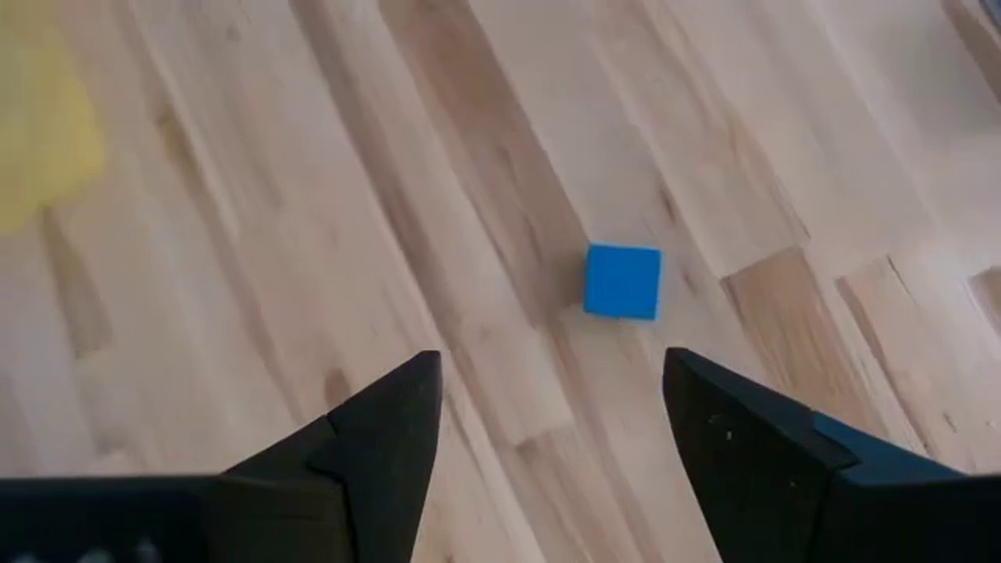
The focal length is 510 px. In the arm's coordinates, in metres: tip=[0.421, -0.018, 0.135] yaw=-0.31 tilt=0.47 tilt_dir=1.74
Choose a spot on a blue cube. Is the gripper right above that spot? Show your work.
Blue cube: pixel (623, 266)
Spot straight below the gripper: (597, 337)
Gap right in the picture: about 0.012 m
Gap up in the picture: about 0.031 m
Picture right, in the arm's axes = (cos(yaw), sin(yaw)) = (cos(-0.31), sin(-0.31)) = (0.952, -0.305)
Picture up, in the arm's axes = (-sin(yaw), cos(yaw)) = (0.305, 0.952)
Move = gap right * picture right + gap up * picture up = 0.012 * (0.952, -0.305) + 0.031 * (0.305, 0.952) = (0.021, 0.026) m
Target = tip + move = (0.421, -0.018) + (0.021, 0.026) = (0.442, 0.008) m
Distance to move = sqrt(0.021^2 + 0.026^2) = 0.033 m
Lined up (within 0.02 m)? 0.033 >= 0.02, so no
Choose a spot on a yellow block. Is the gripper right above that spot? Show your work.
Yellow block: pixel (50, 135)
Spot straight below the gripper: (597, 337)
Gap right in the picture: about -0.320 m
Gap up in the picture: about 0.117 m
Picture right, in the arm's axes = (cos(yaw), sin(yaw)) = (cos(-0.31), sin(-0.31)) = (0.952, -0.305)
Picture up, in the arm's axes = (-sin(yaw), cos(yaw)) = (0.305, 0.952)
Move = gap right * picture right + gap up * picture up = -0.320 * (0.952, -0.305) + 0.117 * (0.305, 0.952) = (-0.269, 0.209) m
Target = tip + move = (0.421, -0.018) + (-0.269, 0.209) = (0.152, 0.191) m
Distance to move = sqrt((-0.269)^2 + 0.209^2) = 0.341 m
Lined up (within 0.02 m)? 0.341 >= 0.02, so no
